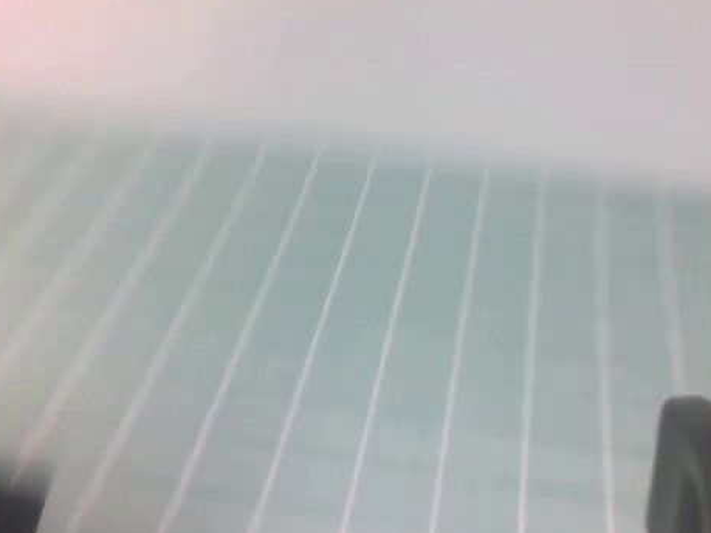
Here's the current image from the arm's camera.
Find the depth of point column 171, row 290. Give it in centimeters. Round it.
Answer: 68 cm
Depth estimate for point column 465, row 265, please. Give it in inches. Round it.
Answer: 28 in
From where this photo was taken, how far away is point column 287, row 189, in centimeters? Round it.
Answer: 79 cm
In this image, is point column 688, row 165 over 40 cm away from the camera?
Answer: yes
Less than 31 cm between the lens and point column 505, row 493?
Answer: no
